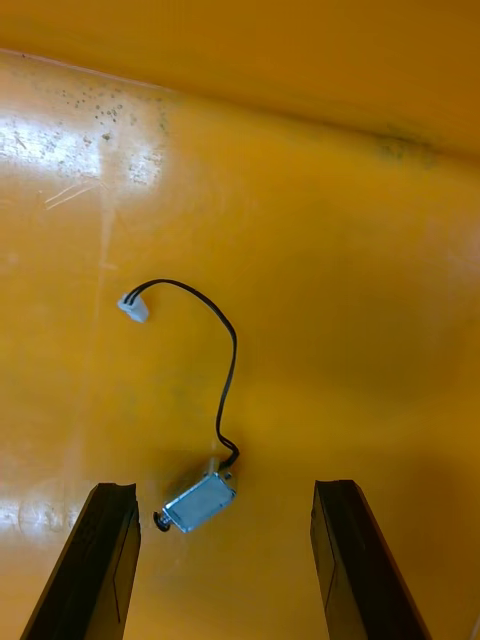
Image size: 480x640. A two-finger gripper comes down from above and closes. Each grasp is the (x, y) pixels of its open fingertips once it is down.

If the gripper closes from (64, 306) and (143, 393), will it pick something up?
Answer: No

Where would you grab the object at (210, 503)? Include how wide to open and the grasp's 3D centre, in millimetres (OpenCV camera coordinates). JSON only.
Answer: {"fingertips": [[155, 459], [225, 530]], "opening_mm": 34, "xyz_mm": [-12, 60, 125]}

